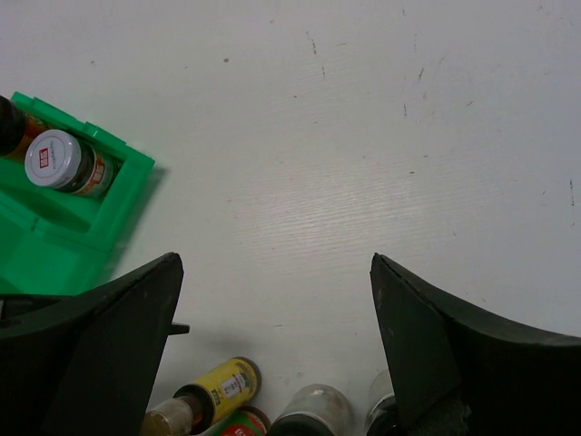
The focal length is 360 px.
1. Distance, the green divided bin at (x=54, y=232) to the silver-lidded jar at (x=59, y=162) (millimetres)?
75 millimeters
2. From where this photo was taken, how far away is pixel (x=453, y=393) (millimetres)?
76 millimeters
3. What's the camera's distance to the green divided bin at (x=54, y=232) (millimetres)?
372 millimeters
4. In this picture, how far from the camera is the silver-lidded jar at (x=59, y=162) (millimetres)?
354 millimeters
